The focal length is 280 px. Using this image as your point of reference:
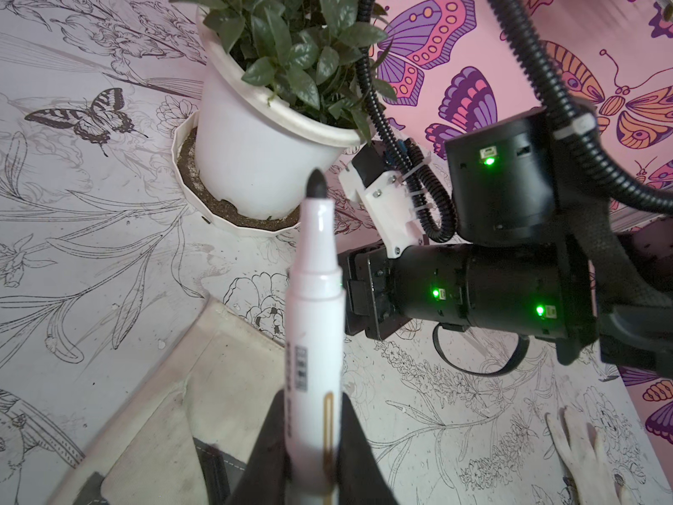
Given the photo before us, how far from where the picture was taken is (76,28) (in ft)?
0.927

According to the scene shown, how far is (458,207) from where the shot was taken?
0.613 feet

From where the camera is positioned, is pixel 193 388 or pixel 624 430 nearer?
pixel 193 388

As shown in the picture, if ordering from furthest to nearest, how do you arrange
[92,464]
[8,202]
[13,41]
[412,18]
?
[412,18] → [13,41] → [8,202] → [92,464]

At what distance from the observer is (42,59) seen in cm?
24.8

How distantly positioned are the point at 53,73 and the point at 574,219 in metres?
0.435

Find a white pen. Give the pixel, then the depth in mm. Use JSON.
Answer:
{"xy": [314, 306], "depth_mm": 58}

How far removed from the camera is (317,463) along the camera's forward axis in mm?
62

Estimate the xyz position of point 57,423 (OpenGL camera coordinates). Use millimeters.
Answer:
(-175, -101, -164)

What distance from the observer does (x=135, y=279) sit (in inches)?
8.64

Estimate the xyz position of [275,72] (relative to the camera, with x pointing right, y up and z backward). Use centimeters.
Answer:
(-3.9, 10.6, -17.3)

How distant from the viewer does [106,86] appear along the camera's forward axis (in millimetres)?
274

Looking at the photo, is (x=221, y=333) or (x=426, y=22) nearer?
(x=221, y=333)

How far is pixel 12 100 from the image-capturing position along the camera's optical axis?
8.65 inches

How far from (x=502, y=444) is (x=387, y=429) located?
0.586 ft

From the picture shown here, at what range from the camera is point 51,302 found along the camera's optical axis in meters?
0.184

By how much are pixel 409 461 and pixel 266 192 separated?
0.926ft

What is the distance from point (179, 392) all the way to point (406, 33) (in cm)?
56.8
